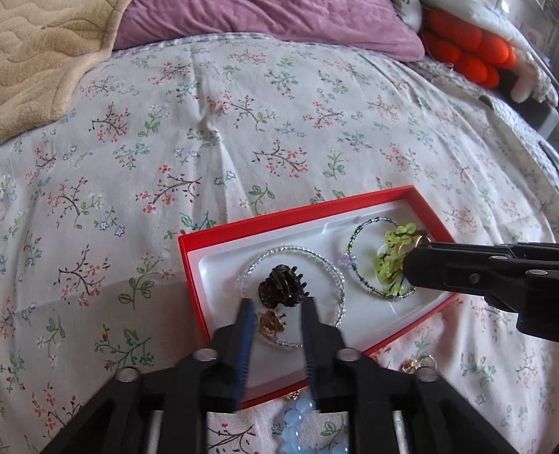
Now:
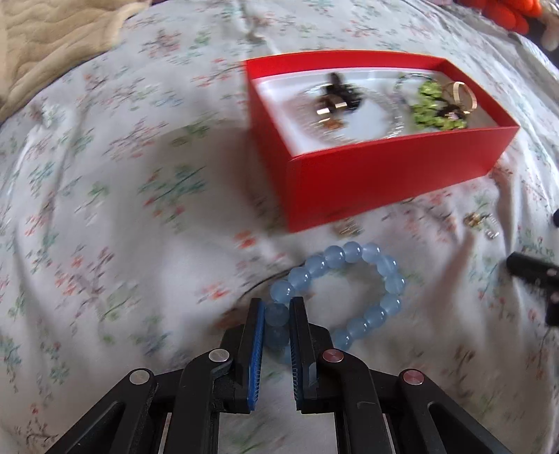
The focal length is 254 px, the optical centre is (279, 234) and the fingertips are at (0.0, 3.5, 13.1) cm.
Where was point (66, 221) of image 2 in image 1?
[30, 350]
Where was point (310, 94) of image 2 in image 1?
[251, 274]
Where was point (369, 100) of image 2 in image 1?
[316, 268]
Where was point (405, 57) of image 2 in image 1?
[367, 197]
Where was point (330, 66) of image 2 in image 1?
[279, 226]
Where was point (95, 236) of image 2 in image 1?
[61, 380]
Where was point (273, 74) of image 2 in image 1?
[212, 244]
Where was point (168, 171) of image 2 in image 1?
[118, 333]
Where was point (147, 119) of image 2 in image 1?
[91, 250]
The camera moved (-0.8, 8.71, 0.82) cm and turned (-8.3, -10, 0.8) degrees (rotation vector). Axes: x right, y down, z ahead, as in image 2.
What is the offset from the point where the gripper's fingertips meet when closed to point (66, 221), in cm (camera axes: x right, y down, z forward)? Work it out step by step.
In image 1: (30, 350)
Lens distortion: too large to triangulate
Depth by eye ≈ 14.7 cm
Right of the camera ≈ -16.8 cm
Down from the camera ≈ -1.0 cm
Offset = (right, down, depth) - fingertips = (-16.8, -1.0, 14.7) - (0.0, 3.5, 13.1) = (-16.8, -4.5, 1.6) cm
Would the fingertips close on that exact spot? no
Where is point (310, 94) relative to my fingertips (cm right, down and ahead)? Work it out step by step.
In image 1: (251, 274)
Lens distortion: too large to triangulate
Depth by eye ≈ 13.8 cm
Right of the camera ≈ 1.9 cm
Down from the camera ≈ -8.6 cm
Offset = (right, down, depth) - fingertips = (1.9, -8.6, 13.8) - (0.0, 3.5, 13.1) = (1.9, -12.1, 0.7) cm
Would the fingertips close on that exact spot? no
